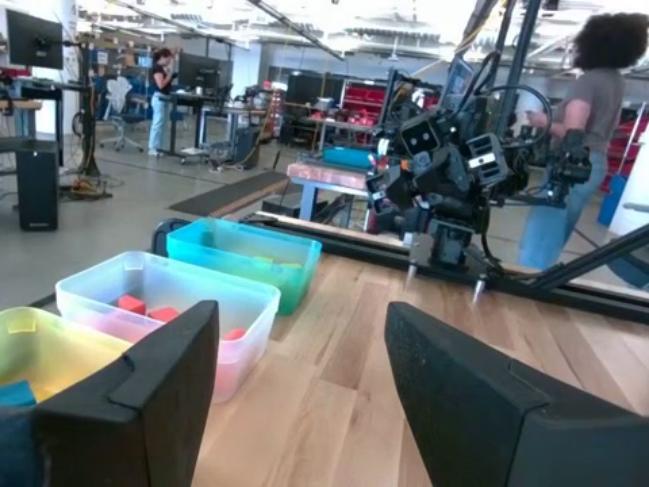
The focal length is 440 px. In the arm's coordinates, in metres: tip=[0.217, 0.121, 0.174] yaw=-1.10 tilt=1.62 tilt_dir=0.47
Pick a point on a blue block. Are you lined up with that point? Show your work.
Blue block: at (14, 394)
Going straight down, the gripper lands: below the picture
Offset right in the picture ≈ -0.171 m
Offset up in the picture ≈ 0.156 m
Picture right, in the arm's axes = (cos(yaw), sin(yaw)) = (cos(-1.10), sin(-1.10)) = (0.454, -0.891)
Picture up, in the arm's axes = (-sin(yaw), cos(yaw)) = (0.891, 0.454)
Move = offset right · picture right + offset up · picture up = -0.171 · (0.454, -0.891) + 0.156 · (0.891, 0.454) = (0.061, 0.223) m
Target = tip + move = (0.217, 0.121) + (0.061, 0.223) = (0.278, 0.344) m
Length of the move = √(0.061² + 0.223²) = 0.231 m
Lined up (within 0.02 m)? 0.231 ≥ 0.02, so no
